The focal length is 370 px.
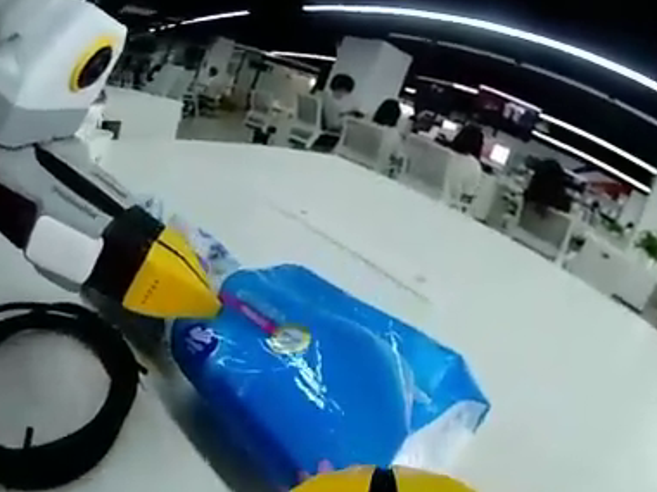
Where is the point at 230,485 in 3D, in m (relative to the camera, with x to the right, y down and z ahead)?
(-0.048, 0.106, 0.136)

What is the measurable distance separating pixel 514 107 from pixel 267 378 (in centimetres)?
387.9

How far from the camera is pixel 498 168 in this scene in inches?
137.10

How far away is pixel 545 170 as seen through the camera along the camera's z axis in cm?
234.8

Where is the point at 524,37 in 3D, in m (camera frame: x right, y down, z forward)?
(2.114, -2.556, 3.323)

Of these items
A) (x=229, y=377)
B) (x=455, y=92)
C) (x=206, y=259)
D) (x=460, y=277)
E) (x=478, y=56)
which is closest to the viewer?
(x=229, y=377)

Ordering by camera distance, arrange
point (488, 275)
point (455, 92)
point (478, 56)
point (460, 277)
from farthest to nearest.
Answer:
1. point (478, 56)
2. point (455, 92)
3. point (488, 275)
4. point (460, 277)

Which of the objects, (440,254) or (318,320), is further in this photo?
(440,254)

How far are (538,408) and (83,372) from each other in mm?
330

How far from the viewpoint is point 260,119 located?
476.6cm

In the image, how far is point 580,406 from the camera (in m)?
0.256

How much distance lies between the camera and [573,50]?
2.998 meters

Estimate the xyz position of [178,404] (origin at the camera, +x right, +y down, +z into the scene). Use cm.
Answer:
(-8.3, 8.1, 17.3)

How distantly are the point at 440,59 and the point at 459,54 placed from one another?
0.299m

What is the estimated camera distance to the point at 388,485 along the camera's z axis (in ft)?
0.290

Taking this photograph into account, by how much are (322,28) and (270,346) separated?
5.854m

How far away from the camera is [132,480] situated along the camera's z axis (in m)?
0.121

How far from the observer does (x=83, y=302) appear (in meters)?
0.222

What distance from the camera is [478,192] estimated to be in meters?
2.836

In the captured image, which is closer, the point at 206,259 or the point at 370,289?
the point at 206,259

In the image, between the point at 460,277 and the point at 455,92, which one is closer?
the point at 460,277

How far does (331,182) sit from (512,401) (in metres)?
0.647

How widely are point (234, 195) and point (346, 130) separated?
3.115m
